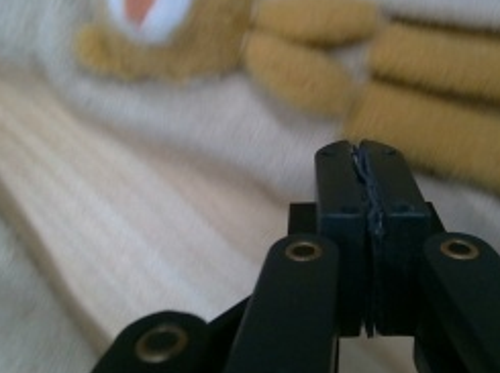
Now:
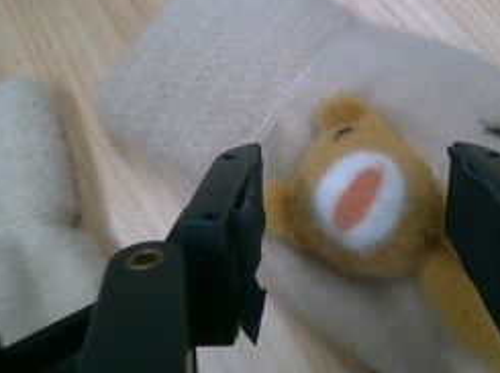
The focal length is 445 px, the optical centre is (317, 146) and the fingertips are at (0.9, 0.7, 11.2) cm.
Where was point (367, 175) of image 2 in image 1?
out of view
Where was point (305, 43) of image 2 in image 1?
out of view
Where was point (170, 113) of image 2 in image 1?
out of view
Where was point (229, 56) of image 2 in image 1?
out of view
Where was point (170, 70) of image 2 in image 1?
out of view
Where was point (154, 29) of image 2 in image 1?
out of view
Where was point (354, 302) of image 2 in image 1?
[192, 108]
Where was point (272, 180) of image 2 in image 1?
[85, 23]
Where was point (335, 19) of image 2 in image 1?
out of view
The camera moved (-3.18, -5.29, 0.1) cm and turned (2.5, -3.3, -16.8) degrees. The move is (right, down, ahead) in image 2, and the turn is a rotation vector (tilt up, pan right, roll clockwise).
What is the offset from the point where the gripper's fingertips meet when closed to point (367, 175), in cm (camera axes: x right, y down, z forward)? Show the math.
Same point in image 1: out of view, so can't triangulate
Depth: about 10.4 cm
Right of the camera = (x - centre x) * depth / focal length = (367 - 317) * 10.4 / 445 = 1.2 cm
Down from the camera = (y - centre y) * depth / focal length = (175 - 146) * 10.4 / 445 = 0.7 cm
Offset = (right, down, depth) - fingertips = (1.2, 0.7, 10.4) - (0.9, 0.7, 11.2) = (0.3, 0.0, -0.8) cm
Would the fingertips close on that exact spot? yes
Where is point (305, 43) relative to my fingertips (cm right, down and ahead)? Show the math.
Same point in image 1: out of view, so can't triangulate
Depth: about 13.3 cm
Right of the camera = (x - centre x) * depth / focal length = (305 - 317) * 13.3 / 445 = -0.4 cm
Down from the camera = (y - centre y) * depth / focal length = (43 - 146) * 13.3 / 445 = -3.1 cm
Offset = (right, down, depth) - fingertips = (-0.4, -3.1, 13.3) - (0.9, 0.7, 11.2) = (-1.3, -3.8, 2.1) cm
Would the fingertips close on that exact spot? no
